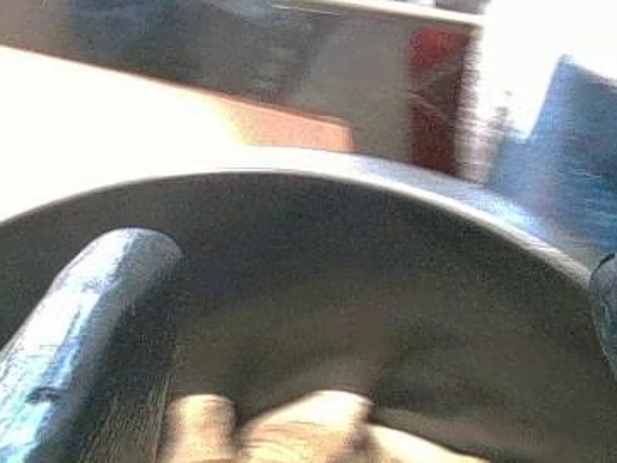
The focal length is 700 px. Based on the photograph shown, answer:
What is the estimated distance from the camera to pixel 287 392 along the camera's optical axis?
0.299m

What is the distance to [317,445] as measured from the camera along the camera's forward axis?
11.69 inches

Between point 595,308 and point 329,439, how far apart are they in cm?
21.3

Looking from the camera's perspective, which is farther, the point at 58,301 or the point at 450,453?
the point at 450,453

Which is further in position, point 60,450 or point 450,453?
point 450,453

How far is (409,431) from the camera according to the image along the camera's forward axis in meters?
0.290

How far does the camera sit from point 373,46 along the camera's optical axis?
0.425 m

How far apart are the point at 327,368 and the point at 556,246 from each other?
5.44 inches

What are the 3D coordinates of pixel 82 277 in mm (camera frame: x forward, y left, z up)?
(79, 25, -5)

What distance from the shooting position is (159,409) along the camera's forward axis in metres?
0.091

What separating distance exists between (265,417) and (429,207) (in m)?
0.156

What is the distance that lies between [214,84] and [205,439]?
0.345m

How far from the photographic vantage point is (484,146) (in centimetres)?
36.3

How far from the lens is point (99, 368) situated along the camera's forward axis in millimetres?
69

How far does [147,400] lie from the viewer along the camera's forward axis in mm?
84

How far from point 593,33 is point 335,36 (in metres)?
0.223

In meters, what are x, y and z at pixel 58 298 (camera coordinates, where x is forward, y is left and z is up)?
(0.075, 0.026, -0.007)

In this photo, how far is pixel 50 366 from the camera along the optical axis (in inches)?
2.62

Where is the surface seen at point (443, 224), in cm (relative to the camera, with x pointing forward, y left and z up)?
(19.0, -3.7, 0.2)
